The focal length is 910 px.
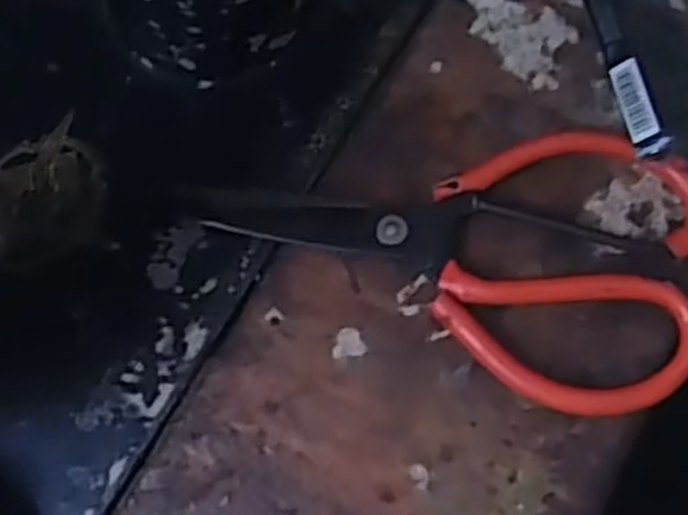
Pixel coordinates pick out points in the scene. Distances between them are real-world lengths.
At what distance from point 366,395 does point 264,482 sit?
4.6cm

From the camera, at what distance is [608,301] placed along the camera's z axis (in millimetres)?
333

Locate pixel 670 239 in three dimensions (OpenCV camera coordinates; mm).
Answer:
(125, -7, 339)

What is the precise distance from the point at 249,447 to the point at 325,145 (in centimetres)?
11.9

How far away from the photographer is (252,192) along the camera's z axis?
1.194 ft

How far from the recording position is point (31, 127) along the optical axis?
37.7cm

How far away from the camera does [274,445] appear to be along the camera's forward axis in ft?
1.11

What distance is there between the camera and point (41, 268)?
14.28 inches

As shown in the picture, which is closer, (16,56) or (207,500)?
(207,500)

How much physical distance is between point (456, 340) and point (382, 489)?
0.191 feet

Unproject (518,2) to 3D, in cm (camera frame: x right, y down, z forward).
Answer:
(7.4, -10.9, 37.5)

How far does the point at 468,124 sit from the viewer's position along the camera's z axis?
1.199 ft

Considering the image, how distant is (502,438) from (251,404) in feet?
0.30

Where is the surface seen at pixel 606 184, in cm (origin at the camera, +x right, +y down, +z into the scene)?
(10.5, -2.9, 35.3)

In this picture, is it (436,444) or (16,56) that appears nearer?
(436,444)

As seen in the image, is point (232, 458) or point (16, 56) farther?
point (16, 56)

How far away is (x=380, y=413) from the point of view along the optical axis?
0.34m

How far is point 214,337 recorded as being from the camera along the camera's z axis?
1.153ft

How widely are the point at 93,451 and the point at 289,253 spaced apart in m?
0.10

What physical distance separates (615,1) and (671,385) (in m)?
0.14

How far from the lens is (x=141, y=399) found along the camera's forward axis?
34.8 cm
